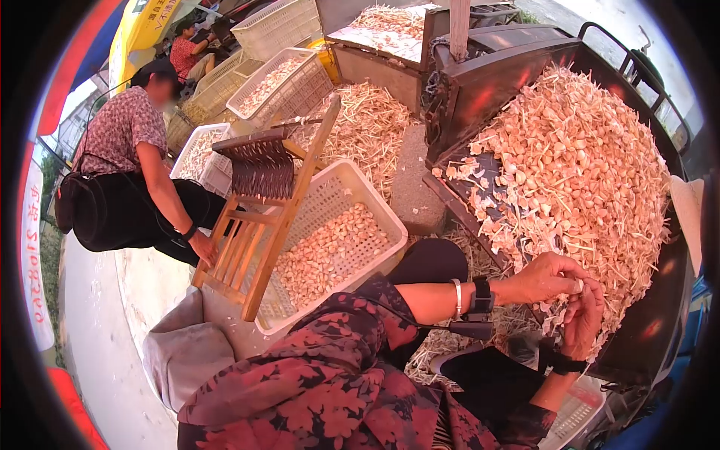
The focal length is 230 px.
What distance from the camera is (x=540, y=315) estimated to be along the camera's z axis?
34.6cm

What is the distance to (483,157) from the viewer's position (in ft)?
1.488

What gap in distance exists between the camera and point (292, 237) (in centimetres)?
82.1

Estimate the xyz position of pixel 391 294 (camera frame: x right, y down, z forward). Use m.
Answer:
(0.029, 0.089, 0.307)

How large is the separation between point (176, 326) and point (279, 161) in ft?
2.479

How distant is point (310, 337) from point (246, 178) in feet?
2.091

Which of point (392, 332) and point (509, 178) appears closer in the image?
point (392, 332)

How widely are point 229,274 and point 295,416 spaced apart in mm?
588

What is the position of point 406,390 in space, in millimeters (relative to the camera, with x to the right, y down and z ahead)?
(41, 185, 218)

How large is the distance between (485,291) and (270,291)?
669 mm

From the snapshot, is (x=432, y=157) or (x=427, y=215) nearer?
(x=432, y=157)

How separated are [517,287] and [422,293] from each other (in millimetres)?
133

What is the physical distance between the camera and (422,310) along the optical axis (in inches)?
11.63

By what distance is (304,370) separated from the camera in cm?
12.0

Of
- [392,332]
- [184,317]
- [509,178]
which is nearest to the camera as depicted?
[392,332]

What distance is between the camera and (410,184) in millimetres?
697

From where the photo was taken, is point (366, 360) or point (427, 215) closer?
point (366, 360)

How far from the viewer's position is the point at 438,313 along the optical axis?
0.954ft

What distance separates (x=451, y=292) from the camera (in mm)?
291

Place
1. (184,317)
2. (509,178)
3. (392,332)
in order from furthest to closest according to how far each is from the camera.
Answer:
1. (184,317)
2. (509,178)
3. (392,332)

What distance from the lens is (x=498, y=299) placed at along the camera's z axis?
26.9cm

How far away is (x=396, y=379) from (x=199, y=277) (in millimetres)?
651

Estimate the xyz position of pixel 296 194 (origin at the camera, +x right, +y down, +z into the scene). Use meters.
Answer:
(-0.207, -0.099, 0.622)
